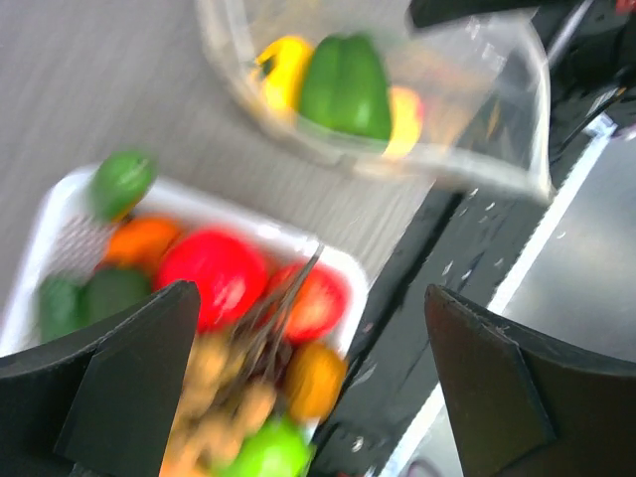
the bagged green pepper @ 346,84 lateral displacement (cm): 2.6 right
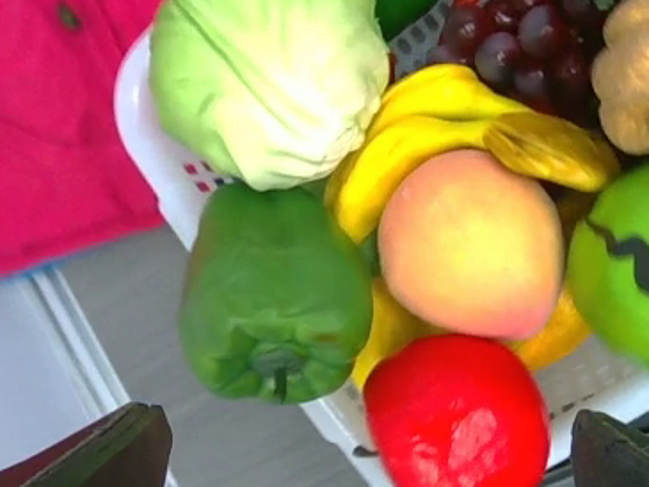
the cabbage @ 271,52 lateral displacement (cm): 3.4 left
